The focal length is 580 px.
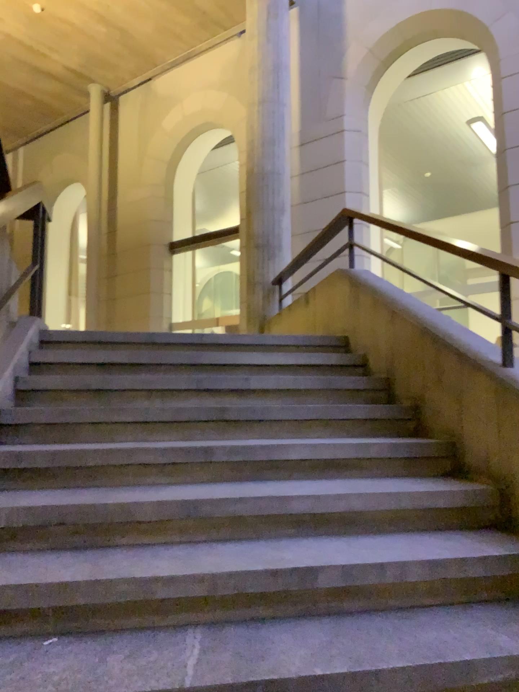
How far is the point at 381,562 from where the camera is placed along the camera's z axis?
178 cm

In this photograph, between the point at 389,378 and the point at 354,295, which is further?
the point at 354,295

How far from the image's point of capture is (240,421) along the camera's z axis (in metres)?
2.74

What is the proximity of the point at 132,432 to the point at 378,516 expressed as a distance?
110 centimetres

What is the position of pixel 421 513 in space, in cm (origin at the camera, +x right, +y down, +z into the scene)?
(61, 66, 217)

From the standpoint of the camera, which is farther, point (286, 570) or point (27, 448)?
point (27, 448)

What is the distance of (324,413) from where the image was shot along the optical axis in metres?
2.84

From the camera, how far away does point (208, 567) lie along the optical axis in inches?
65.6

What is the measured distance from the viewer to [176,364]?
321 cm

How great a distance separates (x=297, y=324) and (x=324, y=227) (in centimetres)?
82

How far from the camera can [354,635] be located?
1.56 m

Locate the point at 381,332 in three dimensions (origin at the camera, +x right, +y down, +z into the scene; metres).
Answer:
(0.71, -0.03, 3.34)

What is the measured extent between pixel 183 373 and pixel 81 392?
21.9 inches

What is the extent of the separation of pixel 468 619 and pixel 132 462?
1328 mm

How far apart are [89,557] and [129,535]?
236mm

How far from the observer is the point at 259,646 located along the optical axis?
1.48 metres

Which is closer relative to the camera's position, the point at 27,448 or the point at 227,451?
the point at 27,448

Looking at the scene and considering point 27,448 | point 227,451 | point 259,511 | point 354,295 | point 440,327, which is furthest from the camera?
point 354,295

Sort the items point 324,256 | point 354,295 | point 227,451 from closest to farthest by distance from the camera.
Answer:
point 227,451 → point 354,295 → point 324,256

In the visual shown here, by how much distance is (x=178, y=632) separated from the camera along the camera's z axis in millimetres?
1549

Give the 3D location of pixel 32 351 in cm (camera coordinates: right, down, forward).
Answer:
(-122, 7, 314)

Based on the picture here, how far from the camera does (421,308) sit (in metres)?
3.03

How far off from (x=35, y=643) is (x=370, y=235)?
3229mm
